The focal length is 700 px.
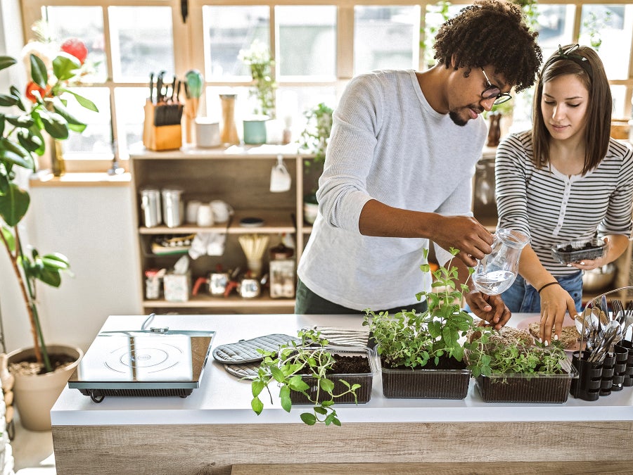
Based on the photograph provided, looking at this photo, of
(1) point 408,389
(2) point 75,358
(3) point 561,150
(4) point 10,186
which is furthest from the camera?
(2) point 75,358

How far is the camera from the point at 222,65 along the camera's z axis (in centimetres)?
348

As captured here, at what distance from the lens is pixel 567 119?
193 cm

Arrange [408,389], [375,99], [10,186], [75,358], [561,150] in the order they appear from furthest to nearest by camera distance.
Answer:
1. [75,358]
2. [10,186]
3. [561,150]
4. [375,99]
5. [408,389]

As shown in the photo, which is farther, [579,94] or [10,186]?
[10,186]

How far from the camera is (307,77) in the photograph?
350 centimetres

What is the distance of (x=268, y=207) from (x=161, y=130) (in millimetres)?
733

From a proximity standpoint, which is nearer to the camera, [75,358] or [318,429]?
[318,429]

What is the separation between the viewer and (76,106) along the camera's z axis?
344 centimetres

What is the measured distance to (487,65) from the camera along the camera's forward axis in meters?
1.57

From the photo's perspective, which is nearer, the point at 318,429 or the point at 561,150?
the point at 318,429

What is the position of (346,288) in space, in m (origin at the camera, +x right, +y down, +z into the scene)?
(0.08, 0.14, 1.94)

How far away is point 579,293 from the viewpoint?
222cm

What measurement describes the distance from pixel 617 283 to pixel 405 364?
242 centimetres

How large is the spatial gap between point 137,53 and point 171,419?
8.02 feet

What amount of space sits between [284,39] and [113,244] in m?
1.32

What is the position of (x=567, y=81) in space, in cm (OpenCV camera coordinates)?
(68, -42, 190)

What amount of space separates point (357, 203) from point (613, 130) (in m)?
2.28

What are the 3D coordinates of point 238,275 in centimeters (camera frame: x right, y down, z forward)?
(-40, 19, 360)

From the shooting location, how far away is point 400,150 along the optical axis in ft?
5.90

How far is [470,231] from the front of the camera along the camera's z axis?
142cm

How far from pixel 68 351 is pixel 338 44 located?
1943mm

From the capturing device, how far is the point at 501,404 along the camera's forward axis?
146cm
